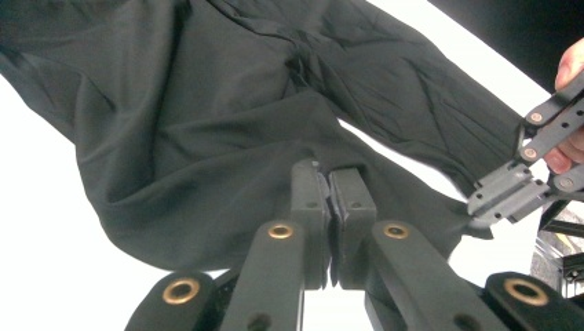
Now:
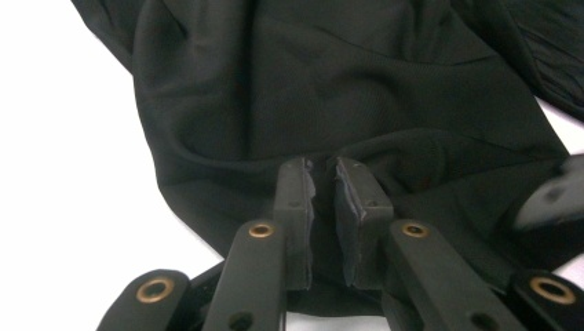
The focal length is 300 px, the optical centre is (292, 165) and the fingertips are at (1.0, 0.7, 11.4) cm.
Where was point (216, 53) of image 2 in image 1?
[137, 123]
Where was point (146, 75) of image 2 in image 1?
[82, 144]
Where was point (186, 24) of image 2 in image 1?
[111, 99]
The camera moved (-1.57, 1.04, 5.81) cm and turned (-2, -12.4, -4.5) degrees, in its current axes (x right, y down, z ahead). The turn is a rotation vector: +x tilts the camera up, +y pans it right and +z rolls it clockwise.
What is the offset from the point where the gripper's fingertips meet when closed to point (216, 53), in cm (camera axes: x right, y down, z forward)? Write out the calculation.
Match in image 1: (137, 123)
Lens distortion: small
With the camera's turn undone = (137, 123) rotated by (2, 12.4, 4.5) degrees = (215, 107)
Shift in y = 107 - 53 = 54 px
Pixels from centre = 107 - 165 = -58 px
Depth = (focal length · move down - pixels from centre · move ahead) / shift = (300 · 1.04 - (-58) · 5.81) / 54 = (312 - (-336.98)) / 54 = 648.98 / 54 = 12.0 cm
Right of the camera = (x - centre x) · depth / focal length = (216 - 292) · 12.0 / 300 = -3.0 cm
Down from the camera = (y - centre y) · depth / focal length = (53 - 165) · 12.0 / 300 = -4.5 cm
Offset = (right, down, depth) - fingertips = (-3.0, -4.5, 12.0) - (1.0, 0.7, 11.4) = (-4.0, -5.2, 0.6) cm
Would closing now pinch that exact spot? no
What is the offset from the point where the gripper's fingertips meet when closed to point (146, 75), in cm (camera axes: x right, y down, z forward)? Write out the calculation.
Match in image 1: (82, 144)
Lens distortion: small
With the camera's turn undone = (82, 144) rotated by (2, 12.4, 4.5) degrees = (169, 124)
Shift in y = 124 - 75 = 49 px
Pixels from centre = 124 - 165 = -41 px
Depth = (focal length · move down - pixels from centre · move ahead) / shift = (300 · 1.04 - (-41) · 5.81) / 49 = (312 - (-238.21)) / 49 = 550.21 / 49 = 11.2 cm
Right of the camera = (x - centre x) · depth / focal length = (146 - 292) · 11.2 / 300 = -5.5 cm
Down from the camera = (y - centre y) · depth / focal length = (75 - 165) · 11.2 / 300 = -3.4 cm
Offset = (right, down, depth) - fingertips = (-5.5, -3.4, 11.2) - (1.0, 0.7, 11.4) = (-6.5, -4.1, -0.2) cm
Would closing now pinch that exact spot? no
